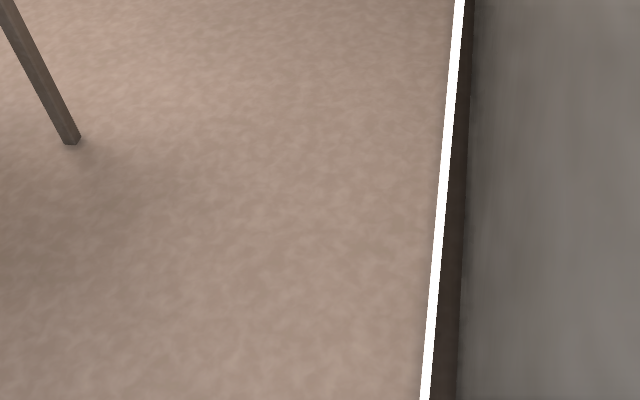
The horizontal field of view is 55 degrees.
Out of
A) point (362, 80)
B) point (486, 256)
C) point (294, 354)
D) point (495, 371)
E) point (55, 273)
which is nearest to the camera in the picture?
point (495, 371)

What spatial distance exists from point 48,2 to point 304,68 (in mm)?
1343

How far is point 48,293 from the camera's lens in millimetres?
1684

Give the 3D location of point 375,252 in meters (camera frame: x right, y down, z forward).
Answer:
(0.153, 0.145, 1.684)

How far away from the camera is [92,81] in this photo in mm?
2337

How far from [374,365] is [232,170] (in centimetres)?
80.3

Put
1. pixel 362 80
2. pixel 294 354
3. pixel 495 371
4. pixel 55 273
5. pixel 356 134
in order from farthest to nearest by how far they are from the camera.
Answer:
pixel 362 80 → pixel 356 134 → pixel 55 273 → pixel 294 354 → pixel 495 371

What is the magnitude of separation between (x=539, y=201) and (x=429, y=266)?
3.835 ft

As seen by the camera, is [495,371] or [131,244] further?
[131,244]

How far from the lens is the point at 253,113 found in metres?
2.13

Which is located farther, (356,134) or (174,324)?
(356,134)

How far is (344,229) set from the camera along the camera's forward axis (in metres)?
1.75

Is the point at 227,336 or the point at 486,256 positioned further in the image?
the point at 227,336

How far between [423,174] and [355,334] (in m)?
0.58

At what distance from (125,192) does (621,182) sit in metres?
1.81

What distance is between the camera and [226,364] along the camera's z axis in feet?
4.91

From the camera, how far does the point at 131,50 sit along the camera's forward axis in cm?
245.8

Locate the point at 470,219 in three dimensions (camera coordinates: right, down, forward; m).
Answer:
(0.353, 0.046, 1.432)

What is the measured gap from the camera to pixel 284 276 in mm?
1656

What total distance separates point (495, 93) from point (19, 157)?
168.5 centimetres

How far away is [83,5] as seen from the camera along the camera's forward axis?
2.73m

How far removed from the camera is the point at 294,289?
1.62m

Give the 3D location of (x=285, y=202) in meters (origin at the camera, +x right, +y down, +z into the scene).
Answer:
(-0.104, 0.008, 1.837)
